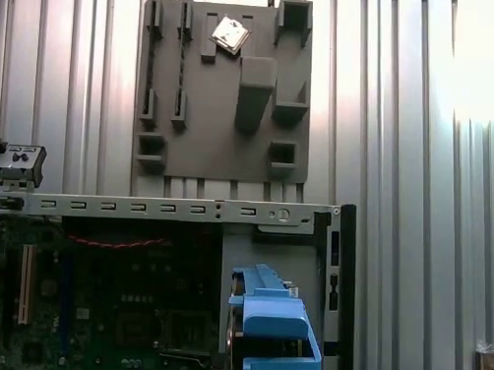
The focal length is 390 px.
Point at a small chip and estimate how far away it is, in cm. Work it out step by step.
Location: (229, 34)
Edge pixels: (216, 26), (244, 44)
Size in the image = √((244 − 216)² + (44 − 26)²) = 33 px
True size ≈ 3.8 cm
Depth = focal length × true size / size in the image = 390 × 3.8 / 33 = 44.9 cm
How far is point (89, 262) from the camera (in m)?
0.434
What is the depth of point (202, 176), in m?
0.462
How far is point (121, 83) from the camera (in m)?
0.472
